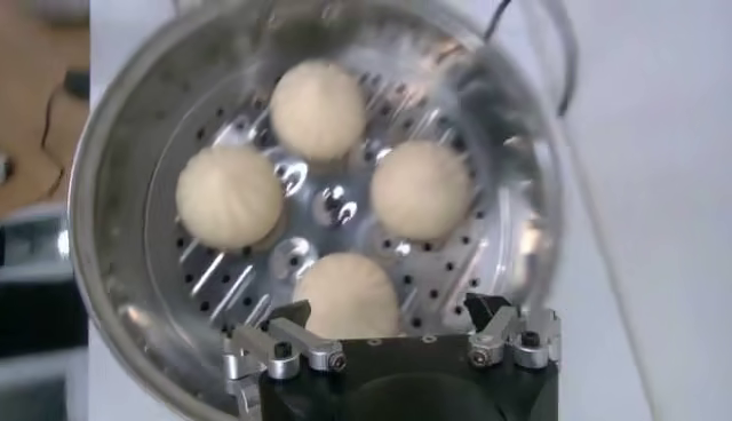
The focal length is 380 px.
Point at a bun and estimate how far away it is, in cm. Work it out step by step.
Position in the image: (318, 108)
Edge pixels: (276, 88), (363, 131)
Size in pixels = √((363 − 276)² + (131 − 88)²) = 97 px
Physical size ≈ 7.1 cm
Depth = focal length × physical size / size in pixels = 380 × 7.1 / 97 = 27.8 cm
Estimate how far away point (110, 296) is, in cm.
21.3
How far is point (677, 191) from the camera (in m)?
0.489
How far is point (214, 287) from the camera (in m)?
0.280
